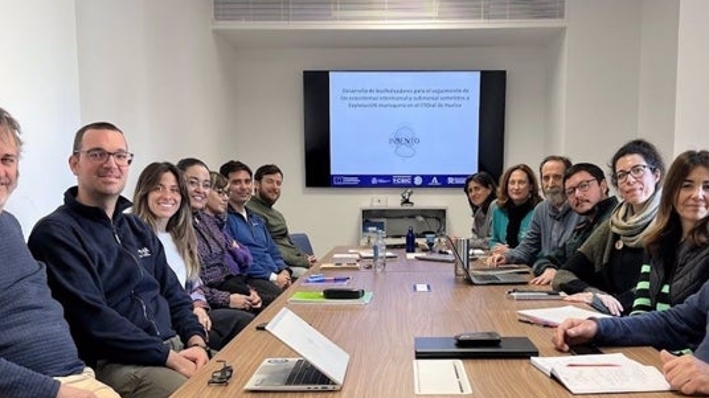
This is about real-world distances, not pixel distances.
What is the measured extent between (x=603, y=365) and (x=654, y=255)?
83 cm

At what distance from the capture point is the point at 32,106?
7.79 ft

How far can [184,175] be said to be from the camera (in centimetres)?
315

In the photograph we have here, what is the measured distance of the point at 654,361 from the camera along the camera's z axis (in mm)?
1393

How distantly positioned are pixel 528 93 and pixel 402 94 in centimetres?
135

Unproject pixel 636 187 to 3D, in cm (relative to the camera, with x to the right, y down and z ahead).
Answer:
(126, -5, 233)

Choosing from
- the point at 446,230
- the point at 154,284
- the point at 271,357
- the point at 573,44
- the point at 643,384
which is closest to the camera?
the point at 643,384

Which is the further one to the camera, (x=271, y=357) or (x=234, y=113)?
(x=234, y=113)

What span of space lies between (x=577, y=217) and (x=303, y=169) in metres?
3.41

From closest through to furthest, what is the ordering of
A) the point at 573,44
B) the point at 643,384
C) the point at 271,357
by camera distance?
the point at 643,384 → the point at 271,357 → the point at 573,44

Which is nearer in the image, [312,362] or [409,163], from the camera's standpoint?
[312,362]

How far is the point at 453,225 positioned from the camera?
19.0 feet

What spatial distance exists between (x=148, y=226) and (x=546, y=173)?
96.3 inches

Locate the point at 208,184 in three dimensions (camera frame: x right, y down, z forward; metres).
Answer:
(-0.86, -0.09, 3.30)

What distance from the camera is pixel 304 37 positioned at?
5.37 meters

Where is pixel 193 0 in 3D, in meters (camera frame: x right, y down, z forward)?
(-1.35, -1.69, 4.69)

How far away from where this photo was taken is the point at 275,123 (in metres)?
5.94

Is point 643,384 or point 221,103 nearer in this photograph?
point 643,384

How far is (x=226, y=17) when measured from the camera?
202 inches

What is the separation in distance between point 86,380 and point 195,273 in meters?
1.17

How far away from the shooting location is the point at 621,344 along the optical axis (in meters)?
1.53

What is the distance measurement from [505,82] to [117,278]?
463 centimetres

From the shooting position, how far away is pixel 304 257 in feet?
14.8
